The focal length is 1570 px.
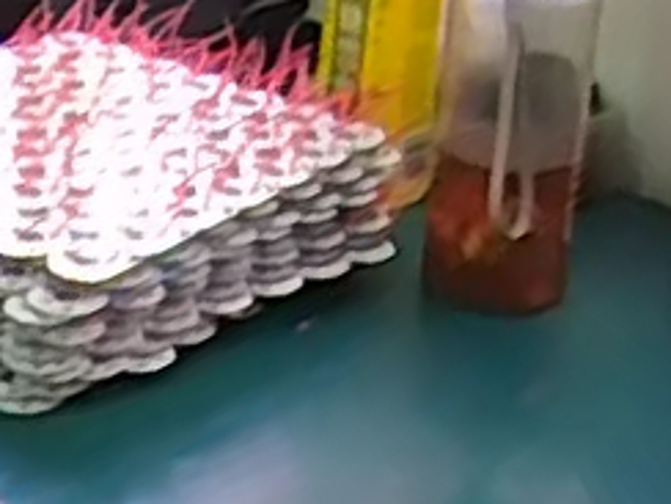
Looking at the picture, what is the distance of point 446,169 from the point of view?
72.4cm

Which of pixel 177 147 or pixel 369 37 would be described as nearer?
pixel 177 147

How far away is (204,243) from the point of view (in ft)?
2.18

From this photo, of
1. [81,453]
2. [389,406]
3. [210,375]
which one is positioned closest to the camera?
[81,453]

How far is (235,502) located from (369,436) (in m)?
0.16

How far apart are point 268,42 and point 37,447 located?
293 millimetres

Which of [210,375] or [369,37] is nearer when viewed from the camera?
[210,375]

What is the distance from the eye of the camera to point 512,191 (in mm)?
695

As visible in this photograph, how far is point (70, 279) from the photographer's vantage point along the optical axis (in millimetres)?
615

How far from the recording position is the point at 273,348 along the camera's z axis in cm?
70.4

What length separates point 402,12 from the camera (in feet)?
2.55

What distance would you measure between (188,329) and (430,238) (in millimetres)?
135

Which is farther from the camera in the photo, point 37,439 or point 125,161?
point 125,161

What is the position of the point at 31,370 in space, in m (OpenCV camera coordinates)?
(-0.120, 0.047, 0.627)

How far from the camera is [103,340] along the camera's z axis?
0.64 metres

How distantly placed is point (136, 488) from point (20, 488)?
1.66 inches

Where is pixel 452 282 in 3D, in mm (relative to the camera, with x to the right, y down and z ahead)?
(55, 14, 738)

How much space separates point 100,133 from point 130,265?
0.12 meters

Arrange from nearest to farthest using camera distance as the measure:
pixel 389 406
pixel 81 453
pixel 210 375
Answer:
pixel 81 453 < pixel 210 375 < pixel 389 406

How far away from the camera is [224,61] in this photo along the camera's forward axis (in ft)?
2.71

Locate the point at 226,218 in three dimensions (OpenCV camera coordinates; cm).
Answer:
(-4.6, -1.4, 67.1)

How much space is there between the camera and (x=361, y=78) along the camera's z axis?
0.80 meters

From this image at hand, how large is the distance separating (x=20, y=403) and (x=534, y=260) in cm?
24.3
